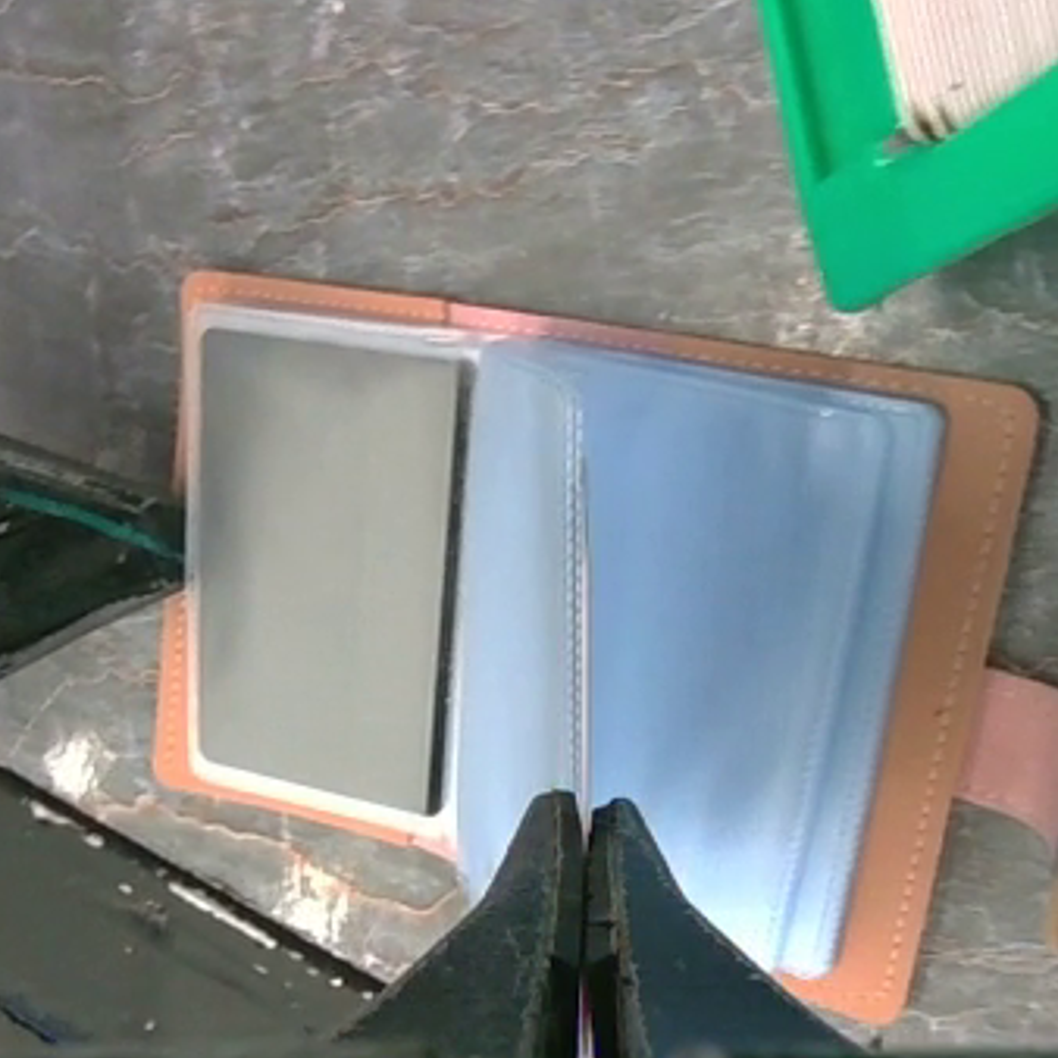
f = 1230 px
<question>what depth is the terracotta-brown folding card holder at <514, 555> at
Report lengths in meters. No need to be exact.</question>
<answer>0.21m</answer>
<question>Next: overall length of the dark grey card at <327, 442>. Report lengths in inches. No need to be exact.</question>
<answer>3in</answer>
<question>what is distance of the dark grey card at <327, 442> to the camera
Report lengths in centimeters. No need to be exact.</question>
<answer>22cm</answer>
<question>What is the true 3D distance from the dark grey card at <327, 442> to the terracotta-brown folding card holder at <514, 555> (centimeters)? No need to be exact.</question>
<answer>4cm</answer>
